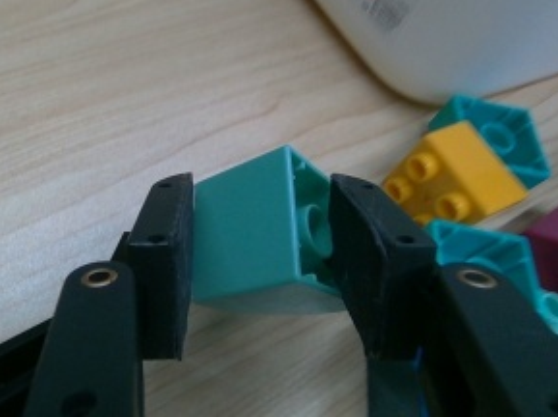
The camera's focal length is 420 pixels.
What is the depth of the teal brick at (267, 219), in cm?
9.7
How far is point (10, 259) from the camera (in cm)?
12.7
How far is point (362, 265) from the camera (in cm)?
8.1
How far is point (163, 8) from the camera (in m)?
0.192
